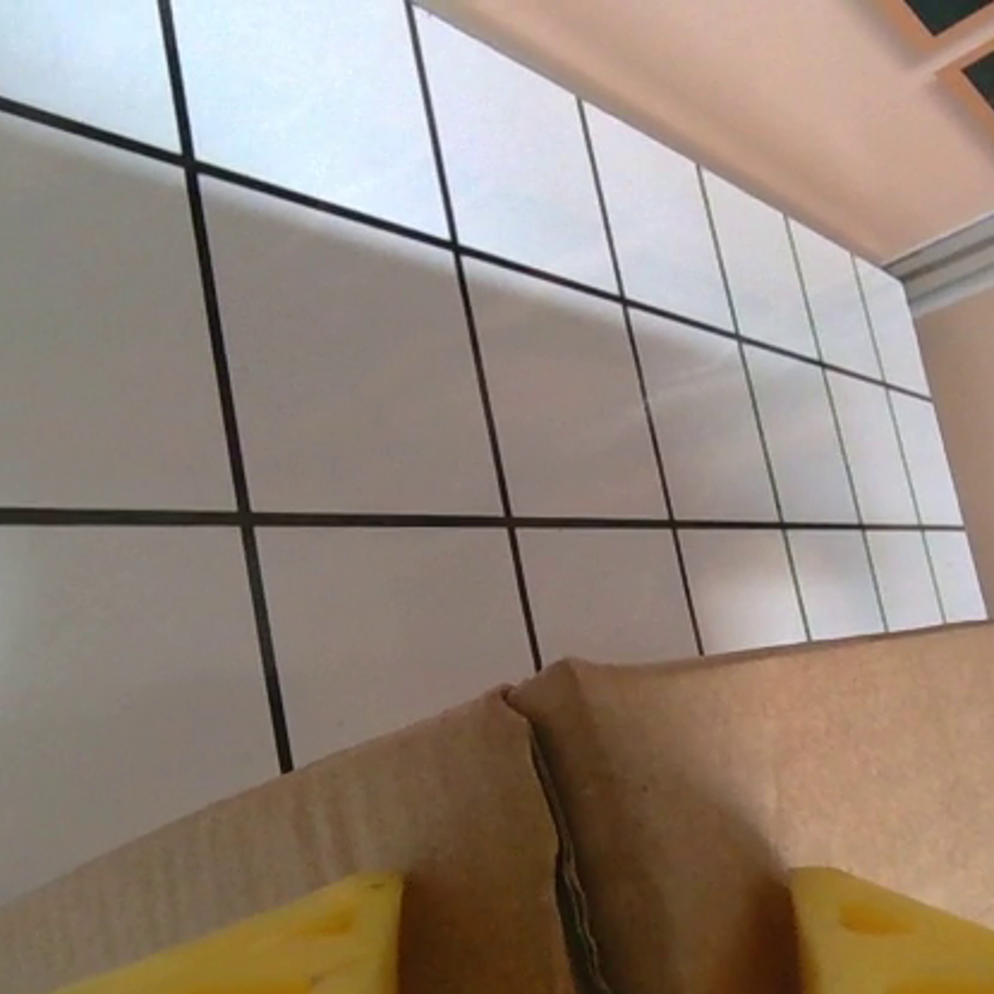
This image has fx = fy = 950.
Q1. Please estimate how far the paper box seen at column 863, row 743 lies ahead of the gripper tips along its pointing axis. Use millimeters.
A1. Roughly 25 mm.

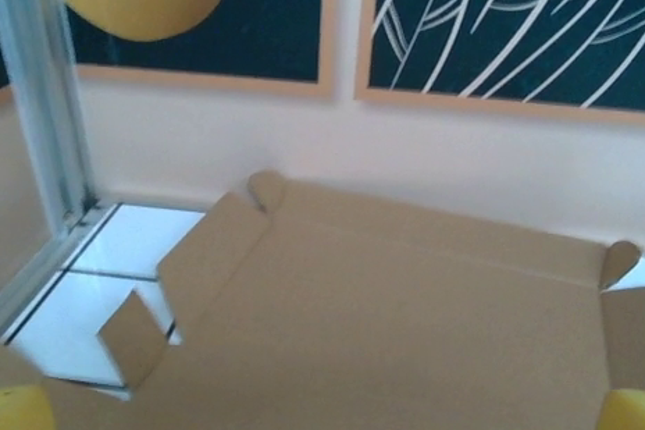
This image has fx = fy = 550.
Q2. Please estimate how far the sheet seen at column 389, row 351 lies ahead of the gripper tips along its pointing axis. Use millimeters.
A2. Roughly 214 mm.

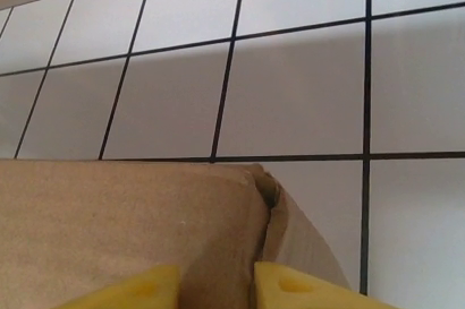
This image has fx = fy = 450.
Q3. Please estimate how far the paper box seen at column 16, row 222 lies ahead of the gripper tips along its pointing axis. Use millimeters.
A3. Roughly 31 mm.

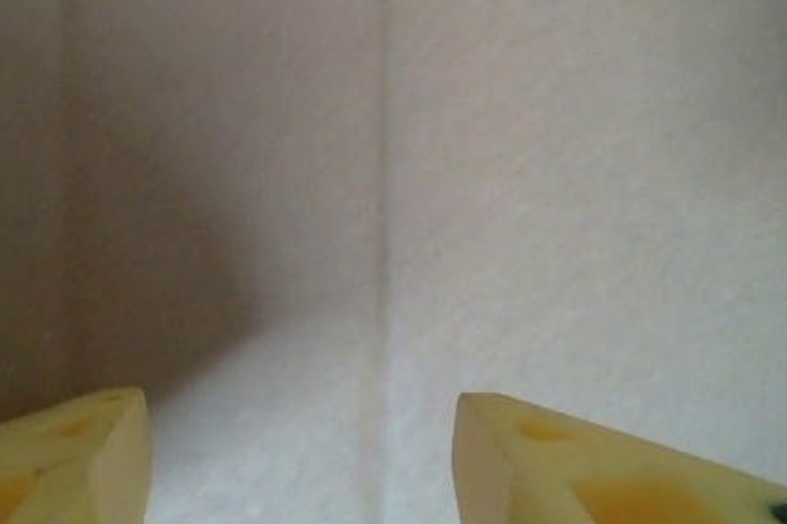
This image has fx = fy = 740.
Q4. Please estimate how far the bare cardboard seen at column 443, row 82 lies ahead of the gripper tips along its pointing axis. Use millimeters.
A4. Roughly 55 mm.

